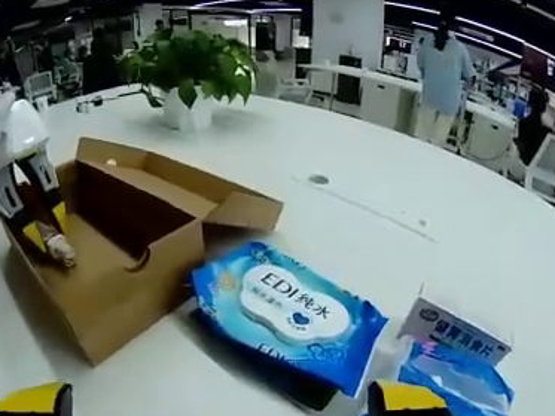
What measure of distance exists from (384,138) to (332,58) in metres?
5.22

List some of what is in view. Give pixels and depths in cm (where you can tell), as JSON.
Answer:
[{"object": "smaller blue packet", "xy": [456, 382], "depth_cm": 18.8}, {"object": "box", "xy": [121, 263]}, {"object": "potted plant", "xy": [188, 70], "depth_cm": 70.5}]

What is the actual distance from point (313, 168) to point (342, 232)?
0.739ft

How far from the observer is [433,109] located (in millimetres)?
2419

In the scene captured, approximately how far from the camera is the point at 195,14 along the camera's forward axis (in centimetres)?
551.8

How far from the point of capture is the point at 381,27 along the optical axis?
15.655ft

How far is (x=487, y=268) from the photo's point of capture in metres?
0.41

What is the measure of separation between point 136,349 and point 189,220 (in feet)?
0.45

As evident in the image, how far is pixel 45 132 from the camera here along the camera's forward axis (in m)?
0.26

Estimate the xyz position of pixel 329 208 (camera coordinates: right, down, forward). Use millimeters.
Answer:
(85, 0, 508)

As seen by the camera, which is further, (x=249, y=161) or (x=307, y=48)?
(x=307, y=48)

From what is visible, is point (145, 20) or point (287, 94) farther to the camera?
point (145, 20)

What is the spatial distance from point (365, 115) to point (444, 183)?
2.69 m

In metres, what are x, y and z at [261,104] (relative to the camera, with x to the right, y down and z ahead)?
(-0.051, -0.393, 1.147)

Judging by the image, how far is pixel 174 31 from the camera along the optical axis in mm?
679

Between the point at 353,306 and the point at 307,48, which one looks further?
the point at 307,48

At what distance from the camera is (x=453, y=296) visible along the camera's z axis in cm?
35.5

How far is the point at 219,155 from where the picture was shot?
0.67 m
